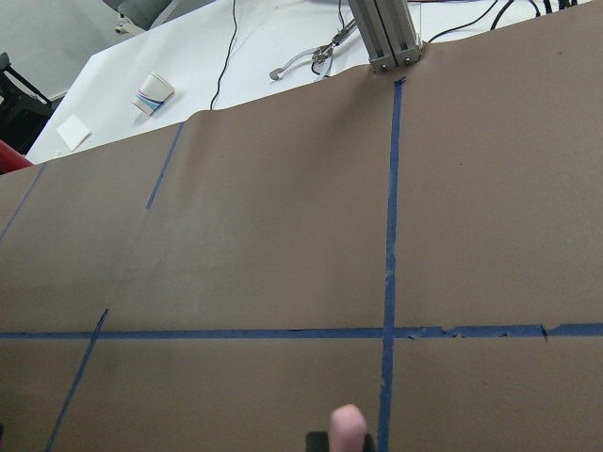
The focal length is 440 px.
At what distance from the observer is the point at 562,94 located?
45.9cm

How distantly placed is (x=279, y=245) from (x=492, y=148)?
26.0 centimetres

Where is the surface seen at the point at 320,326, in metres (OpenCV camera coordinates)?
(0.018, 0.103, 0.439)

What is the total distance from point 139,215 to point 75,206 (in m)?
0.194

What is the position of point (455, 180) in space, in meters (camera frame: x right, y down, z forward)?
(0.162, -0.047, 0.461)

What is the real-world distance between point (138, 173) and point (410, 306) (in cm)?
55.5

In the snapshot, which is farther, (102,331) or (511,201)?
(102,331)

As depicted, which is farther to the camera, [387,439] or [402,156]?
[402,156]

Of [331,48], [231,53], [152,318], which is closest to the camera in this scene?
[152,318]

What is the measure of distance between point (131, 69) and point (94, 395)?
1.107 m

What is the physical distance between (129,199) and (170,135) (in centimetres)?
14.2

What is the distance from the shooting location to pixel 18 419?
56.2cm

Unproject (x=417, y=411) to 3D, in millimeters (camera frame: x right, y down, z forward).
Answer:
(94, 153, 356)

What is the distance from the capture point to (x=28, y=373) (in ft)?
1.974

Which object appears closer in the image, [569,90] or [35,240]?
[569,90]

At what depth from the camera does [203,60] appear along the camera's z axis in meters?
1.149

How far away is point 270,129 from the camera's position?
26.01 inches

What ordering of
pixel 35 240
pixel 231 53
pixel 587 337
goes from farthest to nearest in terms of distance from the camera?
1. pixel 231 53
2. pixel 35 240
3. pixel 587 337

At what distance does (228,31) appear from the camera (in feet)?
3.862

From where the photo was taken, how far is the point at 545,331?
0.345 meters

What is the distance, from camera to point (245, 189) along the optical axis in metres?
0.611

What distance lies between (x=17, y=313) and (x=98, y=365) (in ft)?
0.820

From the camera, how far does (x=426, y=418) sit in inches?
13.79
